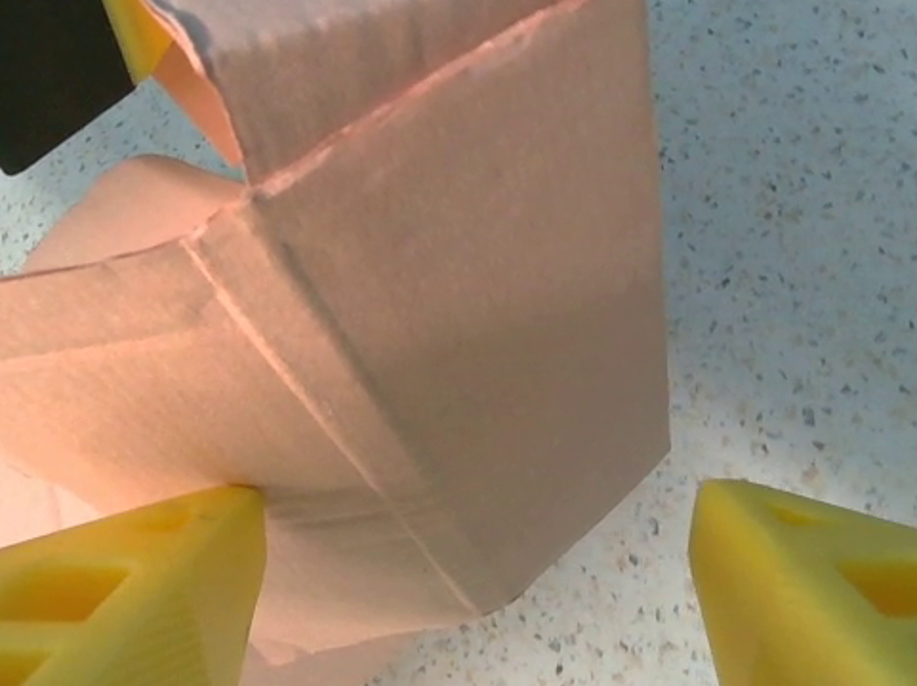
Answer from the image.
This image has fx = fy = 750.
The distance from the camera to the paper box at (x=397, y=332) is 0.070 m.
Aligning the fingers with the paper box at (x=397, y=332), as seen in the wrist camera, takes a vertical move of 0.033 m up.
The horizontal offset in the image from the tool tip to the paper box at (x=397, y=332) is 0.007 m left.
